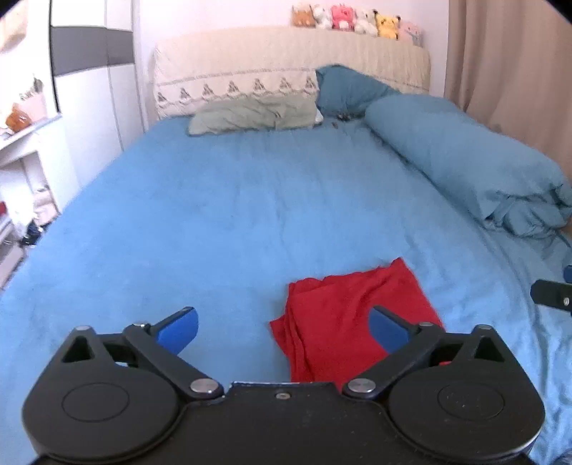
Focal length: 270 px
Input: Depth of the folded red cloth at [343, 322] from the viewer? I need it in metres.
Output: 0.349
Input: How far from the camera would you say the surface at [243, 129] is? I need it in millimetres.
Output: 1134
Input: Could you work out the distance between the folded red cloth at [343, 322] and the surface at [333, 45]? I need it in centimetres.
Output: 160.3
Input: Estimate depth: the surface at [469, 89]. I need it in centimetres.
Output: 94.4
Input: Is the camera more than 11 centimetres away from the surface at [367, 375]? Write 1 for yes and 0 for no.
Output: 0
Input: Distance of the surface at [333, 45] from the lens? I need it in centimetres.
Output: 123.6
